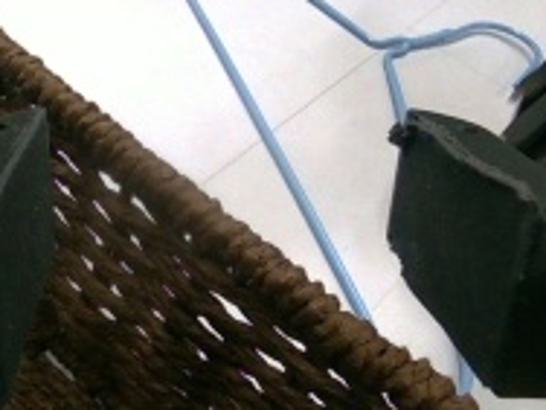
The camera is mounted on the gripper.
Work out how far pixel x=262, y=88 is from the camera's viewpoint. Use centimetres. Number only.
33.8
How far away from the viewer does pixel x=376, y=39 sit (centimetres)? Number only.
38.8
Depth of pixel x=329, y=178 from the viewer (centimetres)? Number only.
30.9
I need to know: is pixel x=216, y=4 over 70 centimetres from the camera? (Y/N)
N
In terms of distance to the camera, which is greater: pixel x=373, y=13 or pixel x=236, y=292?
pixel x=373, y=13
